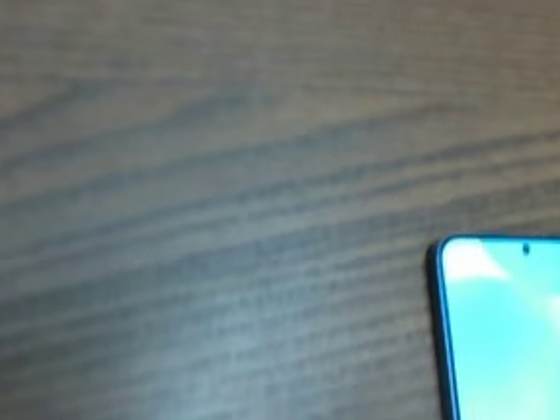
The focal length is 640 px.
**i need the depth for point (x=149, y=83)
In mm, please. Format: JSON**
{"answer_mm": 218}

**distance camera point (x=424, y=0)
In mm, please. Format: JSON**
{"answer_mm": 260}

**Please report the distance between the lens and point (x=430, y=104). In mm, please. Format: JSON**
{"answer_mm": 244}

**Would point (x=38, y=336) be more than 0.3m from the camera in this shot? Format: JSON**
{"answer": false}

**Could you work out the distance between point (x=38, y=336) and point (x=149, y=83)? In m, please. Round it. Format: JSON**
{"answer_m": 0.09}

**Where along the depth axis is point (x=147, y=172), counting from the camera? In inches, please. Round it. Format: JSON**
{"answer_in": 8}

